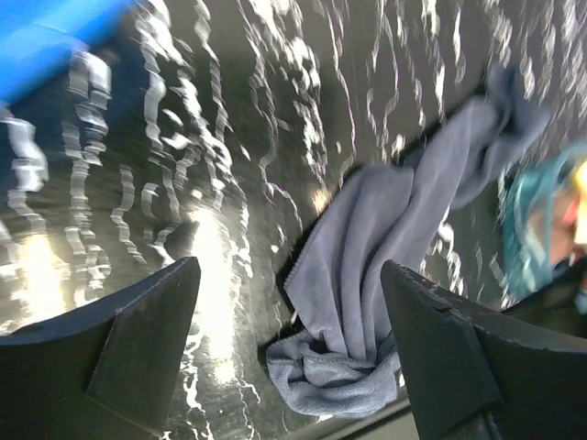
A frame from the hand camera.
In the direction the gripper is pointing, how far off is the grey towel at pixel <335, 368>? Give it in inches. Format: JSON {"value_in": 1.3}
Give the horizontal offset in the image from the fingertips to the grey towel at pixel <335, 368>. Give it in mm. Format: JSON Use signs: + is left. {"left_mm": -41}
